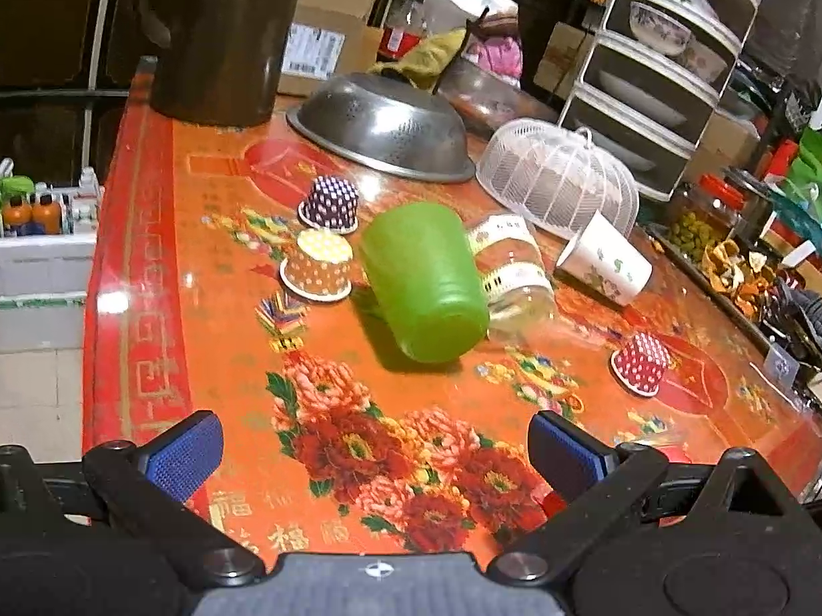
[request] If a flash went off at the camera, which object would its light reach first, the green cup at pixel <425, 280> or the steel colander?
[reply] The green cup
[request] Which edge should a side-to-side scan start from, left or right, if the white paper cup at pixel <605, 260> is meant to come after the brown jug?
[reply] Left
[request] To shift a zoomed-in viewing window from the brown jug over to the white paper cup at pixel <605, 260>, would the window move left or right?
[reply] Right
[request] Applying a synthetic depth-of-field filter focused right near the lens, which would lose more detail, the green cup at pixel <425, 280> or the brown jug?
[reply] The brown jug
